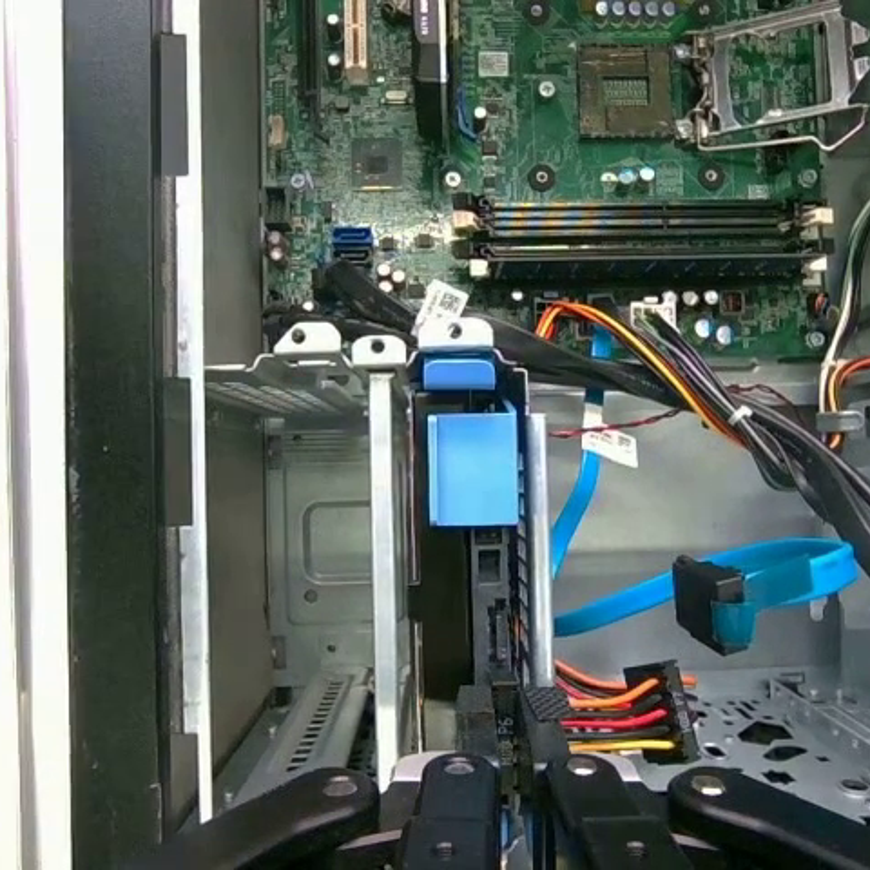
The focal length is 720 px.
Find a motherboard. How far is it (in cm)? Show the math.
Position in the image: (499, 149)
Opposite edges: (265, 179), (821, 179)
Size in pixels = 821 - 265 = 556 px
Physical size ≈ 24.4 cm
Distance from the camera = focal length × physical size / size in pixels = 720 × 24.4 / 556 = 31.6 cm
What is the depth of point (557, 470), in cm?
32.5
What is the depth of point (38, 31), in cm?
32.7
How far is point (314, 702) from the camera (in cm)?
27.0
